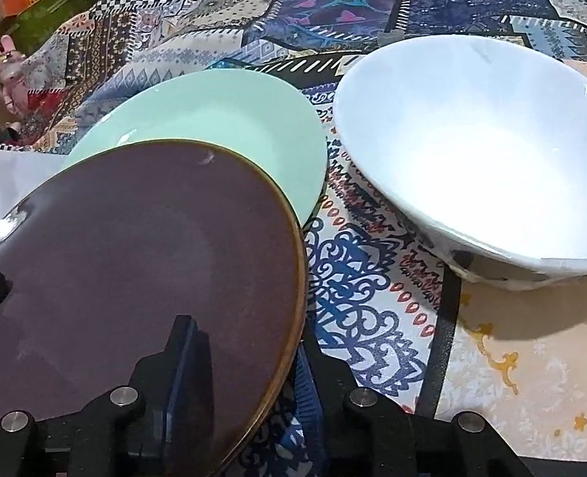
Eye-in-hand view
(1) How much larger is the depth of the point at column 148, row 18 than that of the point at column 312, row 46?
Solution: about 29.5 cm
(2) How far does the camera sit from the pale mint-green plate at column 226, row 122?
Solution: about 22.6 cm
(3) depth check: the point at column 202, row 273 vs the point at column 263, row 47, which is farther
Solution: the point at column 263, row 47
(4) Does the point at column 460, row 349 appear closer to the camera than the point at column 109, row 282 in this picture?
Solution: yes
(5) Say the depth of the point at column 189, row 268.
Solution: about 14.3 cm
